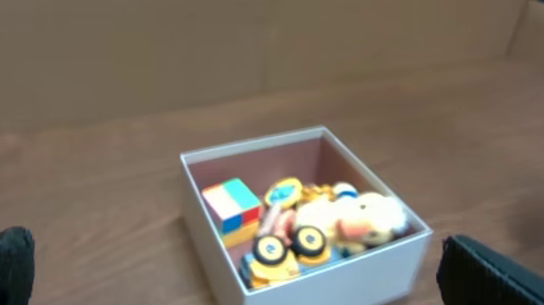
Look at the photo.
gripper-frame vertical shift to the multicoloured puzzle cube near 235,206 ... 23.4 cm down.
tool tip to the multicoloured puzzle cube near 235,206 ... 37.4 cm.
